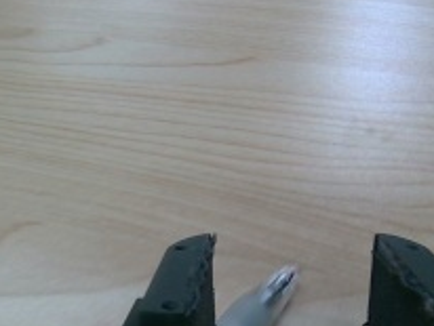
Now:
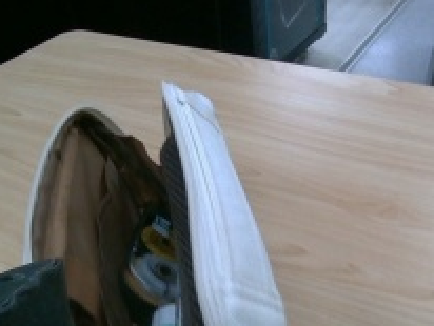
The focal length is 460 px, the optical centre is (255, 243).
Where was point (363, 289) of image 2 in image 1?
out of view
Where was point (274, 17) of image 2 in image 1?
out of view
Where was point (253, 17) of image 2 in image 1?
out of view
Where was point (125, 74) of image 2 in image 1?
out of view
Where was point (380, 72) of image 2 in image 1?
out of view
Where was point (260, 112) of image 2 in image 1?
out of view
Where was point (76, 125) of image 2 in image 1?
out of view
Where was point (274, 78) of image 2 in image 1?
out of view
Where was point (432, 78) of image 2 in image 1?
out of view
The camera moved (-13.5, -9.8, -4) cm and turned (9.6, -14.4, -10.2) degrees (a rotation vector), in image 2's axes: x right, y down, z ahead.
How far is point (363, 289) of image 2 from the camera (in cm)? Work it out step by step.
Same point in image 1: out of view, so can't triangulate
Depth ≈ 27.6 cm
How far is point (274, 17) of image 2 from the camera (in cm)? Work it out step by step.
Same point in image 1: out of view, so can't triangulate
Depth ≈ 156.9 cm
